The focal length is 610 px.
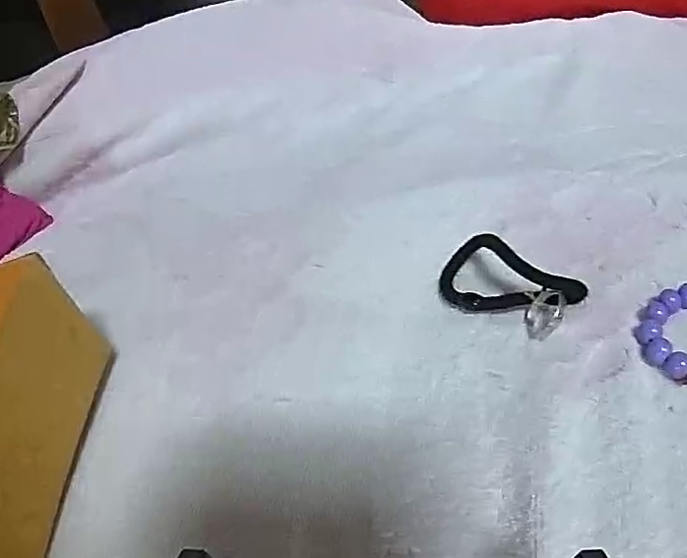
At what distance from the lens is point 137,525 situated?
19.4 centimetres

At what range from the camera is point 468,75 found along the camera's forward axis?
0.461m

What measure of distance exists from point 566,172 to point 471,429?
6.50 inches

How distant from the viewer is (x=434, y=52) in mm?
527

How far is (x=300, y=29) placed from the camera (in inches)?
21.74

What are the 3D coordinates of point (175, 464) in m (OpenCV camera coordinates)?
(-0.064, 0.067, 0.213)

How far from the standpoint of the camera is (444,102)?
0.419 m

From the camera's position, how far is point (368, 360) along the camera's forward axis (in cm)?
23.0

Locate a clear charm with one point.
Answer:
(543, 315)

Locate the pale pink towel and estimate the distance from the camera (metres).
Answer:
[389, 169], 0.347 metres

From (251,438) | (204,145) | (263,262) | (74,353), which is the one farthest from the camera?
(204,145)

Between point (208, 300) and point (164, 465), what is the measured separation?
0.097 metres

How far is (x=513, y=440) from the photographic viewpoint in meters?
0.184

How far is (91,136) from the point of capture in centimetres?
55.0

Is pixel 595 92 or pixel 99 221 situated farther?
pixel 99 221

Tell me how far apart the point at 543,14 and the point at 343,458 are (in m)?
0.637

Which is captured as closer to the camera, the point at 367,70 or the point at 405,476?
the point at 405,476

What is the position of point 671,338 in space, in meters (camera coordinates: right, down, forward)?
(0.119, 0.017, 0.196)

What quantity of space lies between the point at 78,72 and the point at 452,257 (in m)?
0.499
